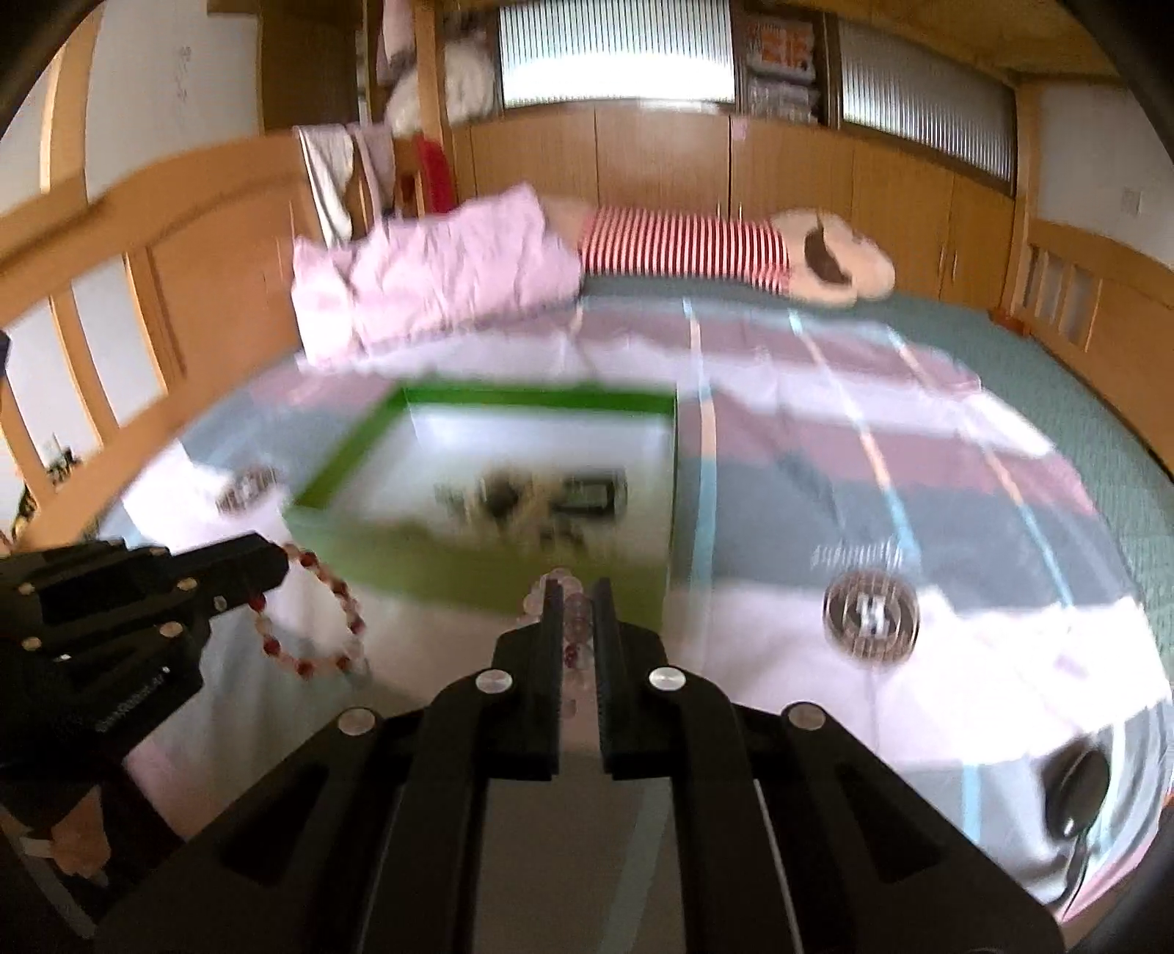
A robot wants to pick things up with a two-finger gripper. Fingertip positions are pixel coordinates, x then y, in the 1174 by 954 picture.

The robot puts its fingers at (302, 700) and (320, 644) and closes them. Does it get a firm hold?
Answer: Yes

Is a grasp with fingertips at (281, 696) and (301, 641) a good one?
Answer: No

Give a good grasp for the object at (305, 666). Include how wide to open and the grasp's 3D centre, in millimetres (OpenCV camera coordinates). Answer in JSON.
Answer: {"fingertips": [[296, 697], [319, 645]], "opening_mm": 44, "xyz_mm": [-184, 130, 244]}

